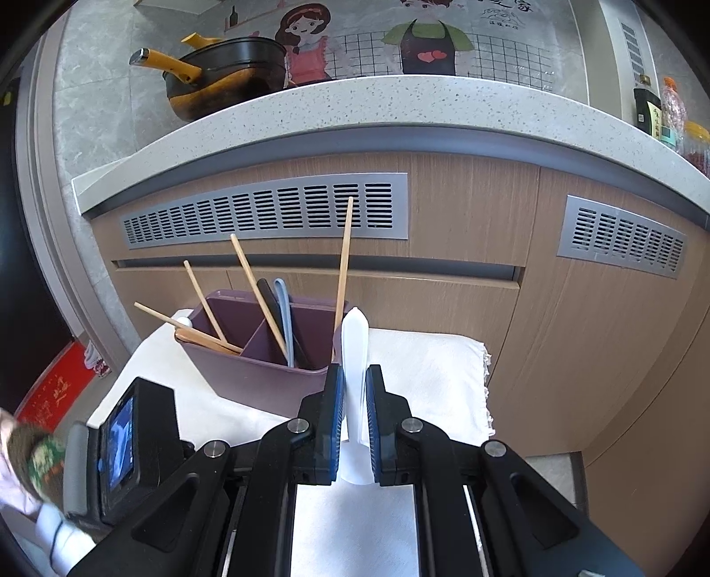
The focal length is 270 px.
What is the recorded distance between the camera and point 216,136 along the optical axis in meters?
0.265

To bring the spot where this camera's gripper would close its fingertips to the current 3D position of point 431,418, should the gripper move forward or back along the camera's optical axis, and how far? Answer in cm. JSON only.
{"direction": "forward", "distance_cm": 13.1}

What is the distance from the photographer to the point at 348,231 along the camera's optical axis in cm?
25.8

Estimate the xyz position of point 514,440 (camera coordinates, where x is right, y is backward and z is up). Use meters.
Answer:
(0.382, -0.502, -0.330)

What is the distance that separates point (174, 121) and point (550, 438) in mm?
1491

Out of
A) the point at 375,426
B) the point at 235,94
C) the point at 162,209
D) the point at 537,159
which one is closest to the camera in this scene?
the point at 375,426

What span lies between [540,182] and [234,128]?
0.359m

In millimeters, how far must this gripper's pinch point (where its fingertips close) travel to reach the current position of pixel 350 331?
25

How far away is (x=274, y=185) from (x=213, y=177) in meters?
0.104

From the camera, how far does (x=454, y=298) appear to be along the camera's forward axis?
13.52 inches

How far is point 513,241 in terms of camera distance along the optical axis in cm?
28.0

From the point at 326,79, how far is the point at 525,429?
1.105 m

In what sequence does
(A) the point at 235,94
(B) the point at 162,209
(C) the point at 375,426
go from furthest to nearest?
(A) the point at 235,94
(B) the point at 162,209
(C) the point at 375,426

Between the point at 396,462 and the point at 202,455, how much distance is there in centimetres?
5.6

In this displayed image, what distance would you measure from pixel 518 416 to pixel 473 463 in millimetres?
522

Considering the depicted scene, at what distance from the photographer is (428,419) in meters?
0.261

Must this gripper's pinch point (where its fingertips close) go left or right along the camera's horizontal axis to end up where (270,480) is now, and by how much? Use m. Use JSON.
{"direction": "left", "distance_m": 0.022}

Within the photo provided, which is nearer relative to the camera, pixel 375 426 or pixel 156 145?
pixel 375 426

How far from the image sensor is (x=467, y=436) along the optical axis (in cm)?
23.6

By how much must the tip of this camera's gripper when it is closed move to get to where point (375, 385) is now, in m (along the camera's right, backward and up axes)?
(0.007, 0.024, 0.003)

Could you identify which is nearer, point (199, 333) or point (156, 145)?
point (199, 333)

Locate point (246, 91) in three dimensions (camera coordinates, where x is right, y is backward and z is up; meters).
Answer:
(-0.236, -0.435, 0.462)

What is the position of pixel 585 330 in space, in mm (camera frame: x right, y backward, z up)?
(360, -308, -45)

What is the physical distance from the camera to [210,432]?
26.5 cm

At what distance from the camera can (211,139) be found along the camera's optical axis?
0.268 meters

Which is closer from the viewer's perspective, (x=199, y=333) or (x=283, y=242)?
(x=199, y=333)

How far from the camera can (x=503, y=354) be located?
37.2 centimetres
